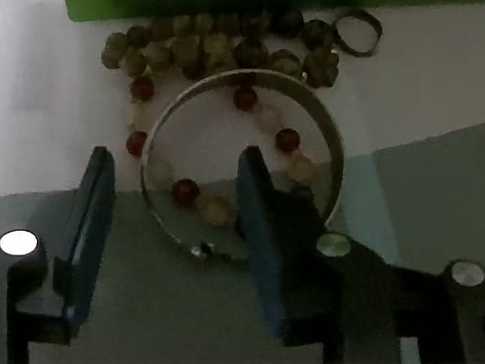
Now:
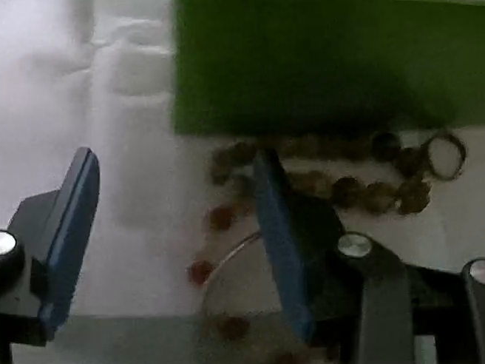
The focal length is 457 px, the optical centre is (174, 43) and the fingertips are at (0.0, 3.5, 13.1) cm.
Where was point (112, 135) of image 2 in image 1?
[18, 29]
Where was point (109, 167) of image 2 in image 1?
[14, 57]
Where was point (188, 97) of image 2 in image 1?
out of view
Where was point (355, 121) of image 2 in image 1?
[253, 1]
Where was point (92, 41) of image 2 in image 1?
out of view
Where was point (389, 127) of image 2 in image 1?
[289, 4]
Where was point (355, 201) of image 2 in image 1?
[258, 72]
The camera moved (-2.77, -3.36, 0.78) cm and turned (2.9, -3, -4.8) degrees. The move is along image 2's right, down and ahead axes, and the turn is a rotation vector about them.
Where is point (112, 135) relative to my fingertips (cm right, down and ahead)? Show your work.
Same point in image 1: (18, 29)
Lens distortion: small
Without the rotation = (18, 29) rotated by (-2.9, 3, 4.8) degrees = (45, 40)
Disparity in y = 40 - 135 = -95 px
Pixels from centre = 40 - 43 = -3 px
Depth = (focal length × move down - pixels from centre × move ahead) / disparity = (457 × (-3.36) - (-3) × 0.78) / (-95) = (-1535.52 - (-2.34)) / (-95) = -1533.18 / (-95) = 16.1 cm
Right of the camera ≈ -2.3 cm
Down from the camera ≈ 3.4 cm
Offset = (right, down, depth) - fingertips = (-2.3, 3.4, 16.1) - (0.0, 3.5, 13.1) = (-2.3, -0.1, 3.0) cm
Between the fingers? no
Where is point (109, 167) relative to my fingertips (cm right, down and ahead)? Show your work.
Same point in image 1: (14, 57)
Lens distortion: small
Without the rotation = (14, 57) rotated by (-2.9, 3, 4.8) degrees = (39, 67)
Disparity in y = 67 - 167 = -100 px
Pixels from centre = 67 - 43 = 24 px
Depth = (focal length × move down - pixels from centre × move ahead) / disparity = (457 × (-3.36) - 24 × 0.78) / (-100) = (-1535.52 - 18.72) / (-100) = -1554.24 / (-100) = 15.5 cm
Right of the camera ≈ -2.3 cm
Down from the camera ≈ 4.4 cm
Offset = (right, down, depth) - fingertips = (-2.3, 4.4, 15.5) - (0.0, 3.5, 13.1) = (-2.3, 0.9, 2.4) cm
Between the fingers? no
